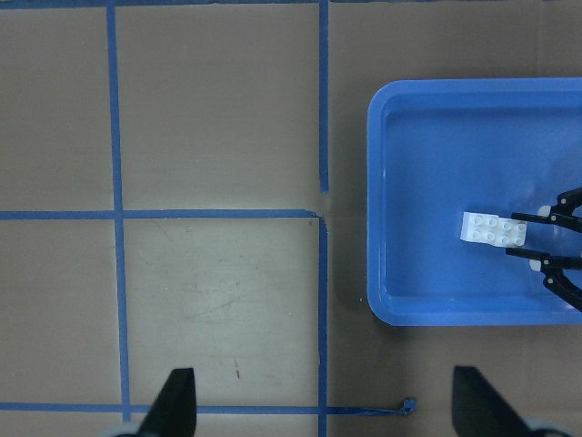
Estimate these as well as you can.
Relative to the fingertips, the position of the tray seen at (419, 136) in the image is higher.
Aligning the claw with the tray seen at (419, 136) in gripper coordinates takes 128 mm to the right and 116 mm up.
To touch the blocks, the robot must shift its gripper 209 mm to the right, 11 mm up and 312 mm forward.
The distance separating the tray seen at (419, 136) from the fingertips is 377 mm.
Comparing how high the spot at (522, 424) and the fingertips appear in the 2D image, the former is lower.
